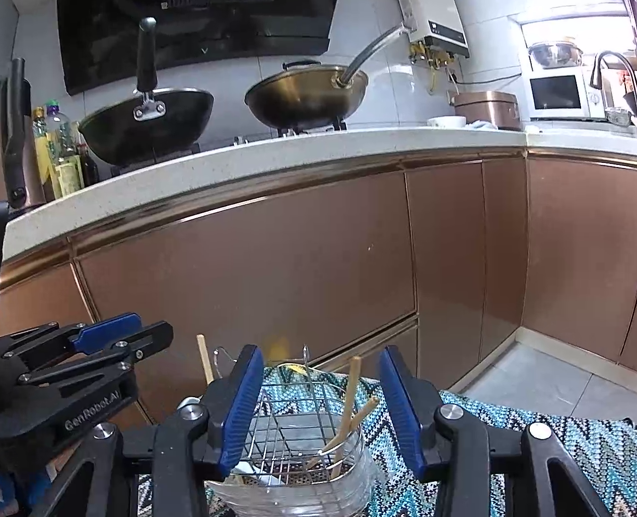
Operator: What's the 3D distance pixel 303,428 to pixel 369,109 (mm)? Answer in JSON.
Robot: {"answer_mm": 1171}
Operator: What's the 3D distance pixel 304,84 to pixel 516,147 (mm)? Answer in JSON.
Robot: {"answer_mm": 663}
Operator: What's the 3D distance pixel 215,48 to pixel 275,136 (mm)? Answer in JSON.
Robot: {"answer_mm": 379}
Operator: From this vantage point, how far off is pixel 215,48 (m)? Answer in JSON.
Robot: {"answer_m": 0.778}
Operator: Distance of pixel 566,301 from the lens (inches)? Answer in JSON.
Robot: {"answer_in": 31.3}
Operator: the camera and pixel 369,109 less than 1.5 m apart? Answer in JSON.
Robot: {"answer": true}
